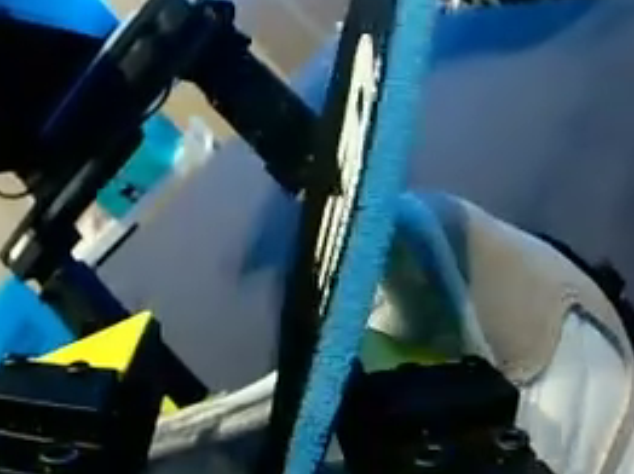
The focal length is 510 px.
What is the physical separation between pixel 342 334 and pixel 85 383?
0.05 m

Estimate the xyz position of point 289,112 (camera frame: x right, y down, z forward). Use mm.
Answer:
(-8, -38, 153)

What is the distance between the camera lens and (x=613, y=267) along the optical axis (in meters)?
0.19

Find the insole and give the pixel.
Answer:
(347, 233)

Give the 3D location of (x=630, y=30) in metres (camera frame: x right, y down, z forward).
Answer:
(0.204, -0.115, 0.262)

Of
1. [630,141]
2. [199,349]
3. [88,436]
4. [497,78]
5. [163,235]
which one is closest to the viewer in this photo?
[88,436]

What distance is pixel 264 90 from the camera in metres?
0.15

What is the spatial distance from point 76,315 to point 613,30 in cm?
34.3

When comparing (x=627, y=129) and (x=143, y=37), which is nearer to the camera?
(x=143, y=37)

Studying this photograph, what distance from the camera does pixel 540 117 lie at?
0.952ft

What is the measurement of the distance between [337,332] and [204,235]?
0.58 m

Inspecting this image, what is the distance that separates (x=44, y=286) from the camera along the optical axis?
0.18 m

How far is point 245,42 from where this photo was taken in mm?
151

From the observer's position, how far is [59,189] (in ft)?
0.56

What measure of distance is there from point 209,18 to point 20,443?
12.7cm

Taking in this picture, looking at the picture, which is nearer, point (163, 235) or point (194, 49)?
point (194, 49)

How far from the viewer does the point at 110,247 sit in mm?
1684

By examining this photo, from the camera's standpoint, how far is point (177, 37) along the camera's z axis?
0.14 m
